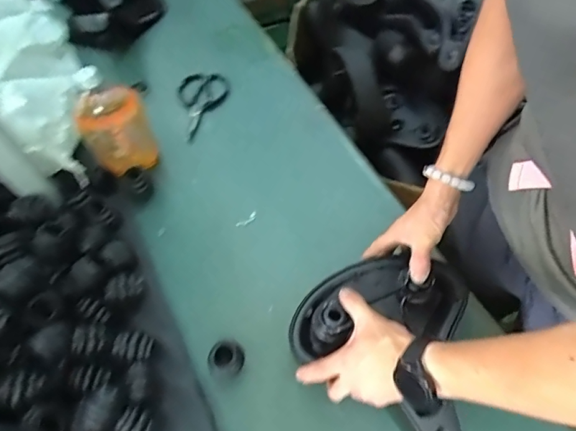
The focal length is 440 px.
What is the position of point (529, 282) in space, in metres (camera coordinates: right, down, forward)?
(0.305, 0.084, 0.555)

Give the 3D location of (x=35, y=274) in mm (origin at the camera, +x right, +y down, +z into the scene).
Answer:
(-334, 78, 582)

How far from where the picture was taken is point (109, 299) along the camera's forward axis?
2.031ft

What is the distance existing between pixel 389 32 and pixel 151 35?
0.58m

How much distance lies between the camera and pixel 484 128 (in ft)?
1.73

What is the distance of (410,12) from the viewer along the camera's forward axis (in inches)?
40.92

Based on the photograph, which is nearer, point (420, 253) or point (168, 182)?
point (420, 253)

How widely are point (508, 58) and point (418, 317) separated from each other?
0.33 meters

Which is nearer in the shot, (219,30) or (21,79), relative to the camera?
(21,79)

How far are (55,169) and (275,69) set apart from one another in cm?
49.8

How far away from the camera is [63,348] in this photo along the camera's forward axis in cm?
54.4

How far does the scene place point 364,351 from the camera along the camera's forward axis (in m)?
0.48

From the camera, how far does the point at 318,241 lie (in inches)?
41.07

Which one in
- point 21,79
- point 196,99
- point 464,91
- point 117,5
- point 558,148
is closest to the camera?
point 558,148

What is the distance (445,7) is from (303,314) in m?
0.79

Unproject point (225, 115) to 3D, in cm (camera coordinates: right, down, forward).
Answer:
(-12.7, -20.4, 89.3)

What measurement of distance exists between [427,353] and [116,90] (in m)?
0.66

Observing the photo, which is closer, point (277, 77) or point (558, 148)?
point (558, 148)

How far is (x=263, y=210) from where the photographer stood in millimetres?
942

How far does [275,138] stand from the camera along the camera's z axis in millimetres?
955

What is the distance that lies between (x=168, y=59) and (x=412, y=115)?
0.59m

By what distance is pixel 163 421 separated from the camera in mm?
581

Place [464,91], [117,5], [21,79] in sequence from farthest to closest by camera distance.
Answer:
1. [117,5]
2. [21,79]
3. [464,91]
